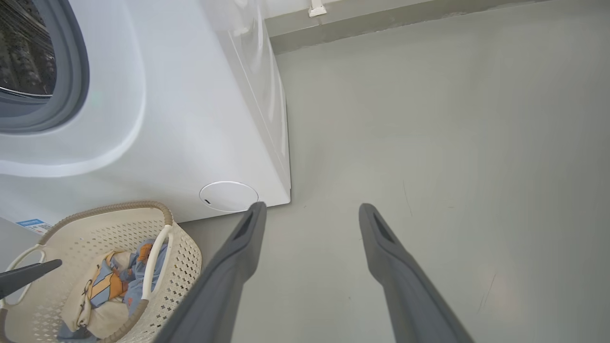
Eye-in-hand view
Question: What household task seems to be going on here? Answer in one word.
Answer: Laundry

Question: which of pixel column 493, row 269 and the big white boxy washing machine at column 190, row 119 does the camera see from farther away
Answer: pixel column 493, row 269

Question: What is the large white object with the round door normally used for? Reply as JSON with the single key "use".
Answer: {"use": "washing clothes"}

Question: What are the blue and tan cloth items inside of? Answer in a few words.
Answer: A cream-coloured basket

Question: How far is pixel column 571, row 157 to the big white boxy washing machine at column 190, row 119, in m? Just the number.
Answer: 0.667

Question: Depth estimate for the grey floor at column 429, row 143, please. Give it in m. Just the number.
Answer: 0.522

